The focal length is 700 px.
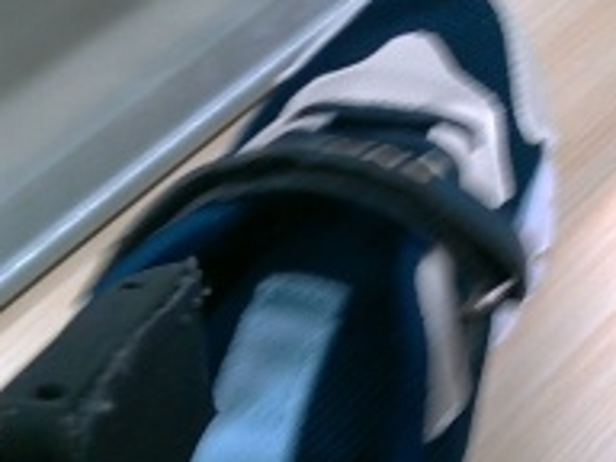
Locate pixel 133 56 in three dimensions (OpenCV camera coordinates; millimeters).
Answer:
(-61, -62, 260)

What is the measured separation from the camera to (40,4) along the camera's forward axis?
279 mm

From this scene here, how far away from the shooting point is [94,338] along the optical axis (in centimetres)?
7.8

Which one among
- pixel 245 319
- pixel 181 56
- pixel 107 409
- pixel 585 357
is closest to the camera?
pixel 107 409

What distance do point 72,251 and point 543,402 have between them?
15.2cm

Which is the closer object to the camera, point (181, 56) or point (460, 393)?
point (460, 393)

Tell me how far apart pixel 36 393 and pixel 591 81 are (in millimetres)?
213

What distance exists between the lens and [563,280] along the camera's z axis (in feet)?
0.656

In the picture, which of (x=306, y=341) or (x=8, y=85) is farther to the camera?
(x=8, y=85)

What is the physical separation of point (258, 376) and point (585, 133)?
0.148m

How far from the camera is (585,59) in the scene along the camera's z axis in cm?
23.4

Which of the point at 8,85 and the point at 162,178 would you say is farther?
the point at 8,85

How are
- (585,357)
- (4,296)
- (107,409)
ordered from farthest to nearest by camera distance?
(4,296)
(585,357)
(107,409)

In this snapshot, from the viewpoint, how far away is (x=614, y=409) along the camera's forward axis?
0.180 metres

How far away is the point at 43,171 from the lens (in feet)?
0.795

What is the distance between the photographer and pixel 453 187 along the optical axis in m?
0.115

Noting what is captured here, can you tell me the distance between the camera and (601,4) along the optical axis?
244mm

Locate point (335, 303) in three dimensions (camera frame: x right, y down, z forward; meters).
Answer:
(0.006, 0.015, 0.141)

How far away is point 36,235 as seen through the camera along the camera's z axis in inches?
9.05

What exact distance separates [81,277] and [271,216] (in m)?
0.118

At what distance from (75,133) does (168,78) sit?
0.119ft

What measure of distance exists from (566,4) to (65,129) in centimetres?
18.1

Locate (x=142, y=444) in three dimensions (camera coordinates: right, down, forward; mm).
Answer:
(-17, 23, 76)
